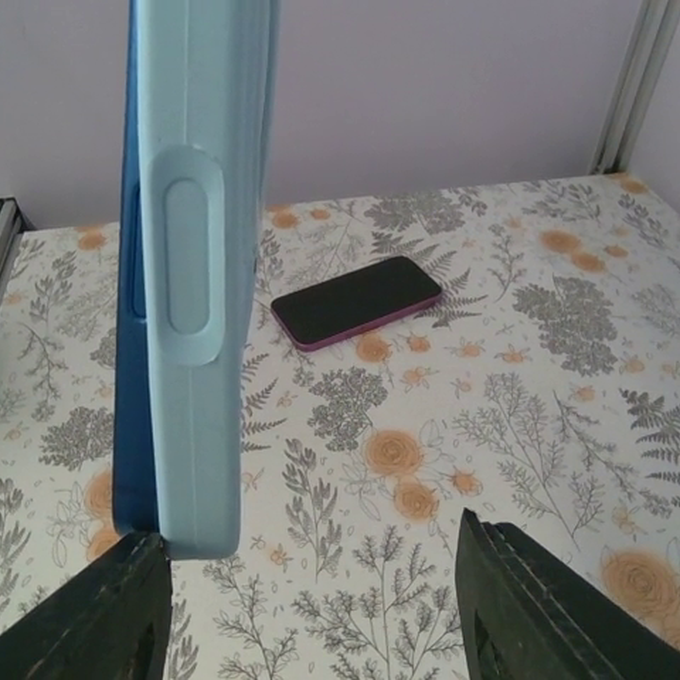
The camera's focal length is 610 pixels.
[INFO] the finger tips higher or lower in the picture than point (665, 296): Lower
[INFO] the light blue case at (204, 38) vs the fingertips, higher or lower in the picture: Higher
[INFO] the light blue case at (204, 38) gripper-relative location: Left 1.4 centimetres, up 7.3 centimetres, forward 0.1 centimetres
